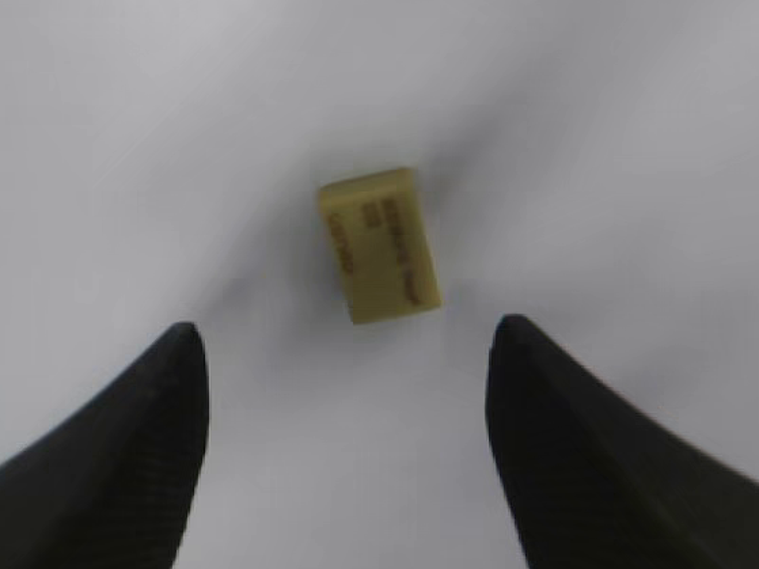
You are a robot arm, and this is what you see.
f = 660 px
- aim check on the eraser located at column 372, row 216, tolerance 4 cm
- yes
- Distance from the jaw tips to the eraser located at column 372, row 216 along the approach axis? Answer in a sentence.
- That'd be 2.6 cm.
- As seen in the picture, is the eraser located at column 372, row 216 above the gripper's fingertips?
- Yes.
